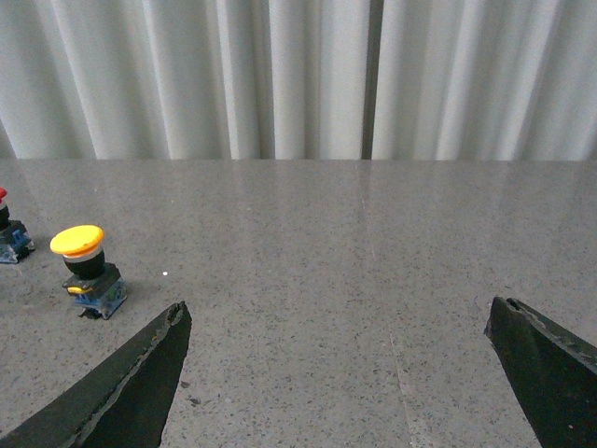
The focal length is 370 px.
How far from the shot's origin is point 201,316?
32.5 cm

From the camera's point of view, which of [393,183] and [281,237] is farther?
[393,183]

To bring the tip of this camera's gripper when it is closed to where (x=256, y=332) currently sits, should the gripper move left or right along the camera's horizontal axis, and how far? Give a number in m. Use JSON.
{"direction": "left", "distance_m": 0.043}

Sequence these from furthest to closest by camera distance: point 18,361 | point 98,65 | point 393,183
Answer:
point 98,65 > point 393,183 > point 18,361

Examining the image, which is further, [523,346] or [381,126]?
[381,126]

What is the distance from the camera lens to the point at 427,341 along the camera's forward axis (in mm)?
301

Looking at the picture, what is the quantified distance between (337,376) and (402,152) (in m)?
0.52

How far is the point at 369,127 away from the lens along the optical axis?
26.83 inches

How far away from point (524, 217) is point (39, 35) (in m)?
0.81

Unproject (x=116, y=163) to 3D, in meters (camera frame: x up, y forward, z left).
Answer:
(0.115, 0.653, 0.323)

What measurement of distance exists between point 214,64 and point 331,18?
216mm

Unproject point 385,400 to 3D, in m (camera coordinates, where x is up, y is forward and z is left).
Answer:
(-0.119, 0.254, -0.060)

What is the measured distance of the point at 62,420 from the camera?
0.198 feet

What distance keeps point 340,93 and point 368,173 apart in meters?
0.15

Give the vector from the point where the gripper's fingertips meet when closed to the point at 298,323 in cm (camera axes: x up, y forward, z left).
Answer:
(-5.9, 21.8, 0.9)

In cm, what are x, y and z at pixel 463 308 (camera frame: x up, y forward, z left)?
(-7.2, 33.5, -14.9)

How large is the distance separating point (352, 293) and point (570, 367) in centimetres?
28.1

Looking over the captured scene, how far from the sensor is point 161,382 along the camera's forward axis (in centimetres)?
8.3

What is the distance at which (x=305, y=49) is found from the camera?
619 millimetres

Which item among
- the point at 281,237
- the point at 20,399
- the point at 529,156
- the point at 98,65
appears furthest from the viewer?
the point at 529,156

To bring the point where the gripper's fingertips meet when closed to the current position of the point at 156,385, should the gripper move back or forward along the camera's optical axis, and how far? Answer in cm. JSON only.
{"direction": "back", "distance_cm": 2.0}

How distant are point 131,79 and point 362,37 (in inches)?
16.12

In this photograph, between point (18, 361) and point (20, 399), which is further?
point (18, 361)

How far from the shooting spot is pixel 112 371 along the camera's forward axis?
7.1 centimetres

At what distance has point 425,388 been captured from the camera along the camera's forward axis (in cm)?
26.3

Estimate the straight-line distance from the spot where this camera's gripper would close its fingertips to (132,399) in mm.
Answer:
51

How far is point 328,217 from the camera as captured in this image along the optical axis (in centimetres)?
48.3
